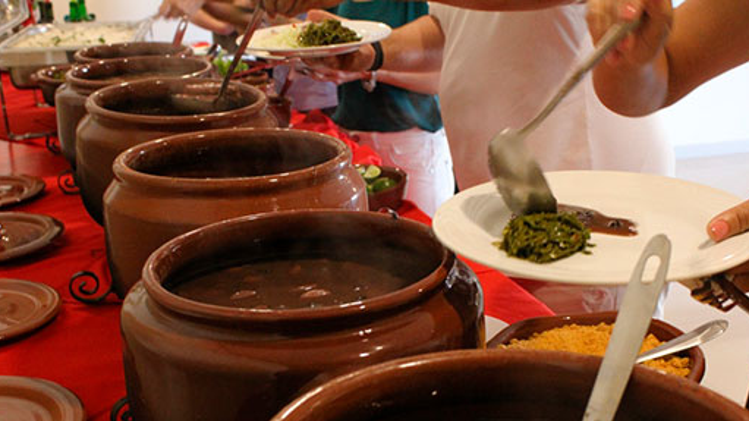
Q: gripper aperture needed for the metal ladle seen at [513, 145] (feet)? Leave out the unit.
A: 0.3
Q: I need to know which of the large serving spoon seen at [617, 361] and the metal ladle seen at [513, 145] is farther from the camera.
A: metal ladle
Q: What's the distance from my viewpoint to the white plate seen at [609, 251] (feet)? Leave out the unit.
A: 4.0
